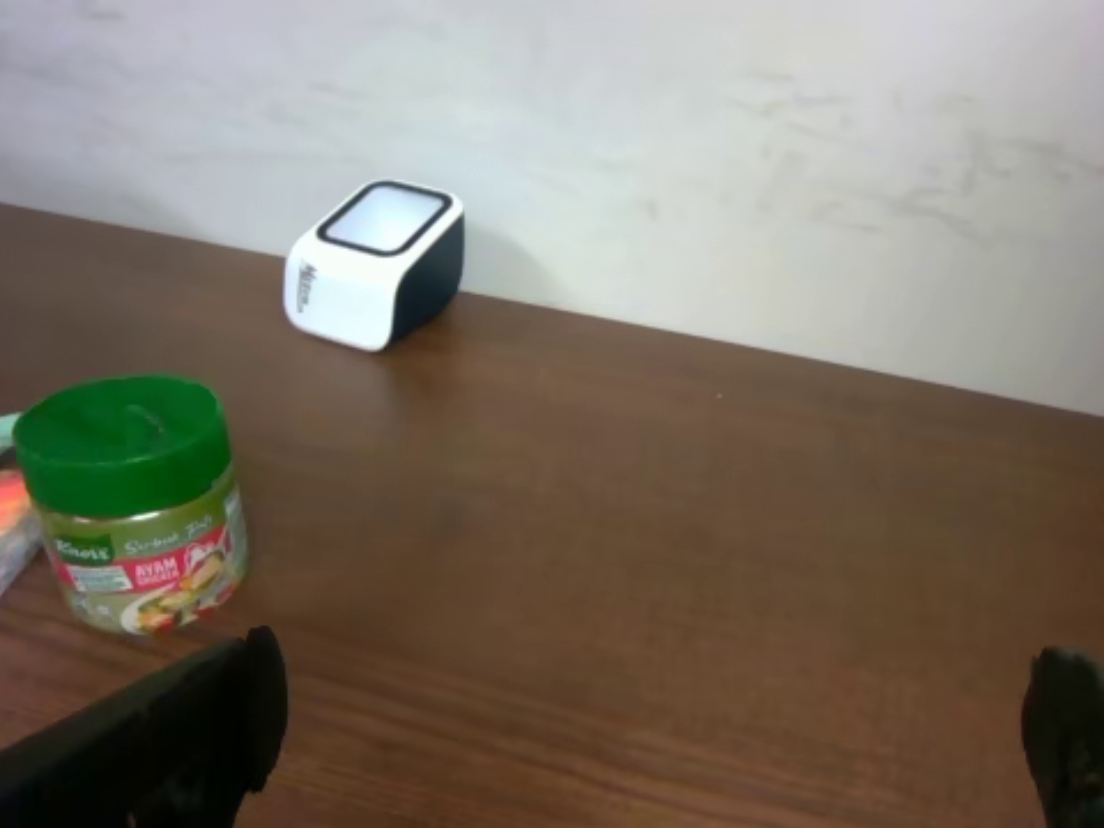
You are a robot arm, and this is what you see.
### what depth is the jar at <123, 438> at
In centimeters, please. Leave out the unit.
26.7

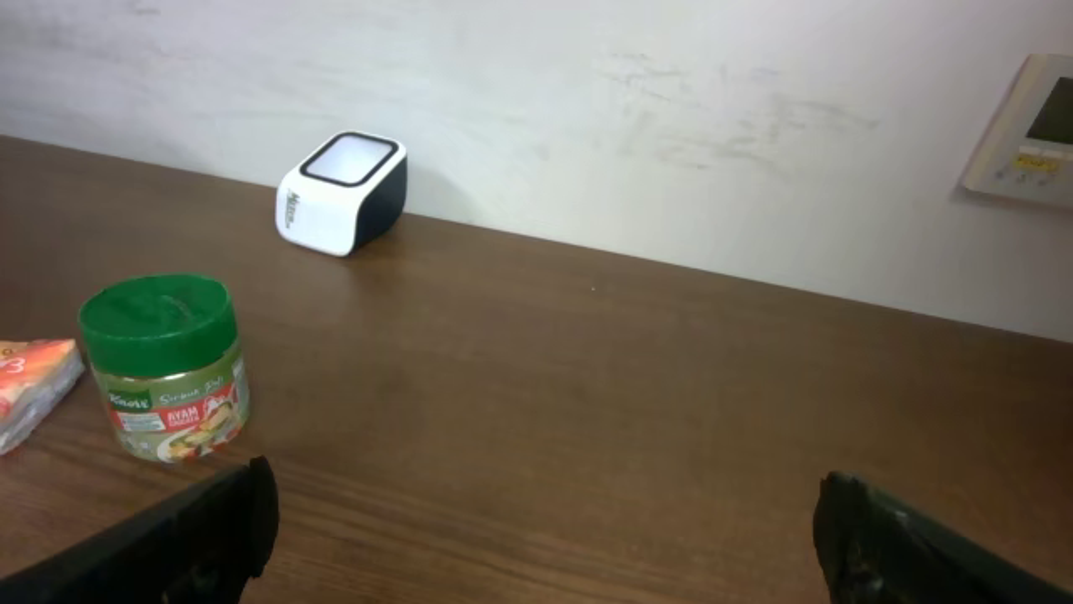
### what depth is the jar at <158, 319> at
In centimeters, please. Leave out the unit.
26.7

